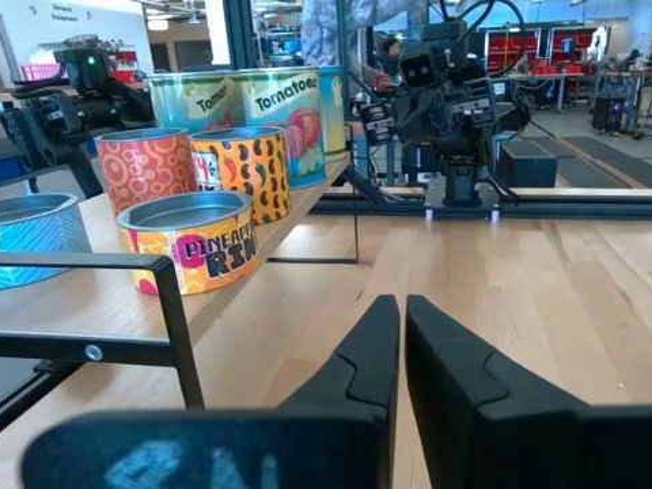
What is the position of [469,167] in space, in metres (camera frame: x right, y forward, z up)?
(0.238, 0.703, 0.127)

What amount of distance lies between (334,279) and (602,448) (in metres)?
0.516

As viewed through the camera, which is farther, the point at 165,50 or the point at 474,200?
the point at 165,50

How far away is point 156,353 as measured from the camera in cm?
18.2

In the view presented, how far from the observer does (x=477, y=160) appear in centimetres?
68.8

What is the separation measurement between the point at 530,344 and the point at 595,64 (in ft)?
18.243

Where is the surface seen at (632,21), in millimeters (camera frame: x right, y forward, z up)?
(3332, 4418, 2433)

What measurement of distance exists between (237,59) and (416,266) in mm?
440

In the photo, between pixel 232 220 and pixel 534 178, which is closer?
pixel 232 220

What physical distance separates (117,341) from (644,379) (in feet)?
1.237

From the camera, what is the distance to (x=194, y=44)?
416.0 cm

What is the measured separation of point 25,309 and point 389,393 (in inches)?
8.30

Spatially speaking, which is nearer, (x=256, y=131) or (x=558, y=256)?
(x=256, y=131)

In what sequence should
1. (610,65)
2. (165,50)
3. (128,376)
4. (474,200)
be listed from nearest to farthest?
(128,376), (474,200), (165,50), (610,65)

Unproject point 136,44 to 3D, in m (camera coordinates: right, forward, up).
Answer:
(-1.873, 4.502, 1.996)

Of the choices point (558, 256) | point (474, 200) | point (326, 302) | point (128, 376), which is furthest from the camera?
point (474, 200)

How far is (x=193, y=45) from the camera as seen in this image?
4168mm

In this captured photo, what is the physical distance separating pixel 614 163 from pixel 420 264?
468.4 centimetres

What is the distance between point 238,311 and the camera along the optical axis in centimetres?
49.4

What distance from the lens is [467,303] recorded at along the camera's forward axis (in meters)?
0.462

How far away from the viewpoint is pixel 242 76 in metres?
0.364

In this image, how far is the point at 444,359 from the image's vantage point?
75 mm

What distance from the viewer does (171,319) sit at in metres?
0.175
